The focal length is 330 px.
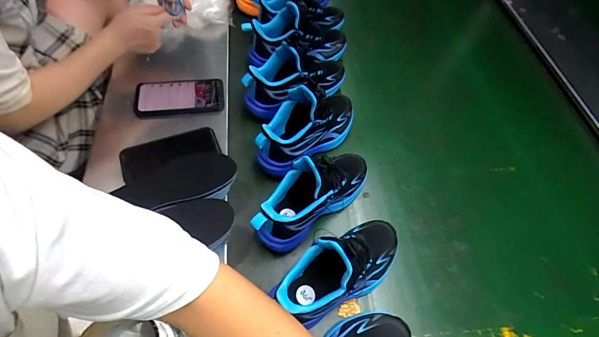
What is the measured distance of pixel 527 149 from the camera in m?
0.683

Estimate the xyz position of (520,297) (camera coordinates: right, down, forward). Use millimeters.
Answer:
(347, 202, 518)

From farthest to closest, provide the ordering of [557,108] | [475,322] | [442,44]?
[442,44] > [557,108] > [475,322]

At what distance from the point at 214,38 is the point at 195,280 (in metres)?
0.687

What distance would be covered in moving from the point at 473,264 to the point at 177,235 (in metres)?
0.491

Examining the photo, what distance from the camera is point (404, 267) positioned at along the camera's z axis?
1.752 feet

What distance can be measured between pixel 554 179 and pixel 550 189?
0.026m

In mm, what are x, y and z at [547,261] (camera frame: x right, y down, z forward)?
(415, 155, 553)

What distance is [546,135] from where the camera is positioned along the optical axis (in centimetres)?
70.6

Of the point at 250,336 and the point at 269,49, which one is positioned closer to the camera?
the point at 250,336

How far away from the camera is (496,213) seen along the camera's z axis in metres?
0.601

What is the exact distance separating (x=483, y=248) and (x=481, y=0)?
3.046ft

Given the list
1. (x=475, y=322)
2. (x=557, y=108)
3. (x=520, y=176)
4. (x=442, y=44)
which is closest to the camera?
(x=475, y=322)

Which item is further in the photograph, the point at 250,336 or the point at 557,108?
the point at 557,108

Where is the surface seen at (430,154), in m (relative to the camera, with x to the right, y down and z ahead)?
(0.262, -0.028, 0.663)

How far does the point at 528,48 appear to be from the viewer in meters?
0.888

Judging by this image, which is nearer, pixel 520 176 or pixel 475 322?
pixel 475 322

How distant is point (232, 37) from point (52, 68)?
1.193 feet

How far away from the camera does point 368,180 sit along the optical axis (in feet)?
1.999

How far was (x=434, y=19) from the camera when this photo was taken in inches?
40.77

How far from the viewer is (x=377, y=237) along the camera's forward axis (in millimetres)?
502

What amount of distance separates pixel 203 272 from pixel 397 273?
1.212 feet

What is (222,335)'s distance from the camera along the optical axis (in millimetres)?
258
